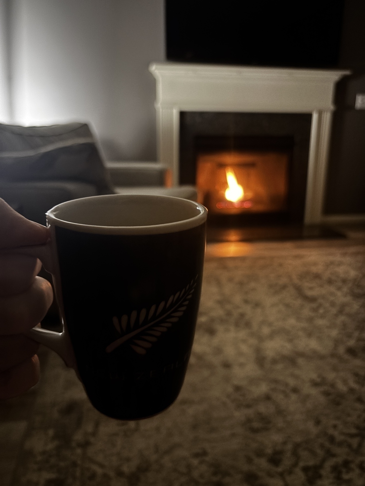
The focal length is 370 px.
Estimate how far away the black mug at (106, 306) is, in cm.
24.6
